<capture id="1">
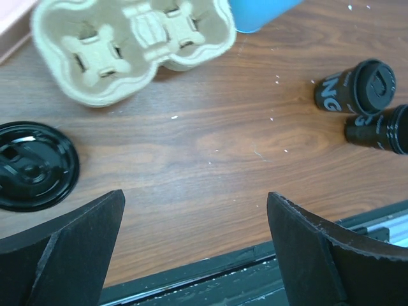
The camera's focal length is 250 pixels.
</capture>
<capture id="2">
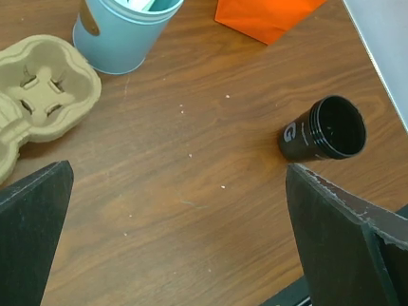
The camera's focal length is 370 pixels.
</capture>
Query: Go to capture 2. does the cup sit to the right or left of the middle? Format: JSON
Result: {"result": "right"}
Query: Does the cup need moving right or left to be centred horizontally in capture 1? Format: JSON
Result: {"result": "left"}
